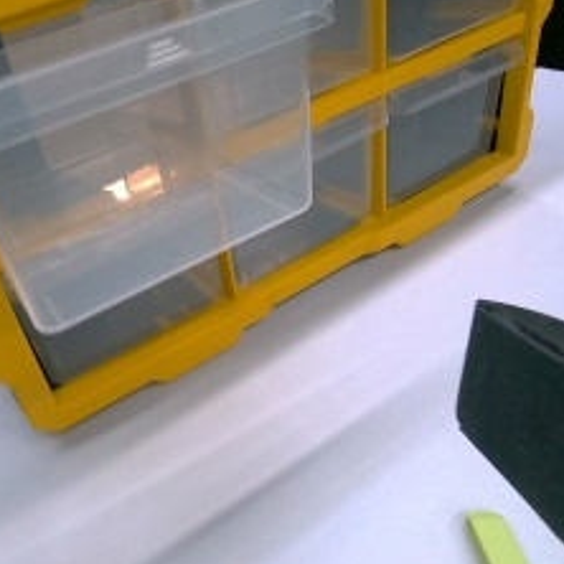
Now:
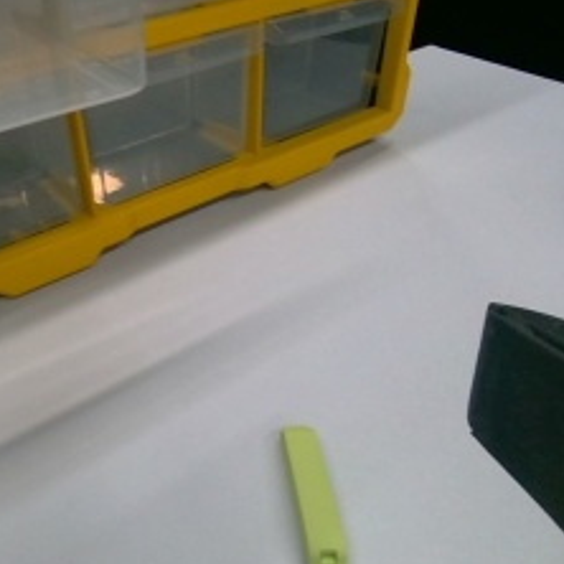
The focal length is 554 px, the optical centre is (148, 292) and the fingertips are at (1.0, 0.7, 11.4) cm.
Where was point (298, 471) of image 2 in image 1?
[496, 563]
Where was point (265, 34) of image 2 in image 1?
[388, 108]
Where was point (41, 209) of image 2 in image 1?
[184, 296]
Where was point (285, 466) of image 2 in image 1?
[478, 554]
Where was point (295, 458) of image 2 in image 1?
[488, 546]
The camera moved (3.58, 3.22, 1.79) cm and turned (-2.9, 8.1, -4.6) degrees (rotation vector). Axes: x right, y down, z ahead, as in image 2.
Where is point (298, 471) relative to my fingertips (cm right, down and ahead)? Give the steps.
Same point in image 1: (496, 563)
Lens distortion: small
Corrected for the turn = (496, 563) rotated by (2.9, -8.1, 4.6) degrees = (370, 533)
Disparity in x = 370 − 298 = 72 px
Pixels from centre = 370 − 148 = 222 px
Depth = (focal length × move right − pixels from centre × move ahead) ÷ disparity = (554 × 3.58 − 222 × 1.79) ÷ 72 = (1983.32 − 397.38) ÷ 72 = 1585.94 ÷ 72 = 22.0 cm
Right of the camera = (x − centre x) × depth ÷ focal length = (298 − 148) × 22.0 ÷ 554 = 6.0 cm
Down from the camera = (y − centre y) × depth ÷ focal length = (471 − 292) × 22.0 ÷ 554 = 7.1 cm
Offset = (right, down, depth) − fingertips = (6.0, 7.1, 22.0) − (1.0, 0.7, 11.4) = (5.0, 6.4, 10.6) cm
Between the fingers? no
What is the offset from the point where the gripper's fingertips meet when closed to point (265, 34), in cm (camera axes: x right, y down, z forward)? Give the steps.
Same point in image 1: (388, 108)
Lens distortion: small
Corrected for the turn = (388, 108) rotated by (2.9, -8.1, 4.6) degrees = (317, 103)
Disparity in y = 103 − 34 = 69 px
Pixels from centre = 103 − 292 = -189 px
Depth = (focal length × move down − pixels from centre × move ahead) ÷ disparity = (554 × 3.22 − (-189) × 1.79) ÷ 69 = (1783.88 − (-338.31)) ÷ 69 = 2122.19 ÷ 69 = 30.8 cm
Right of the camera = (x − centre x) × depth ÷ focal length = (265 − 148) × 30.8 ÷ 554 = 6.5 cm
Down from the camera = (y − centre y) × depth ÷ focal length = (34 − 292) × 30.8 ÷ 554 = -14.3 cm
Offset = (right, down, depth) − fingertips = (6.5, -14.3, 30.8) − (1.0, 0.7, 11.4) = (5.5, -15.0, 19.4) cm
Between the fingers? no
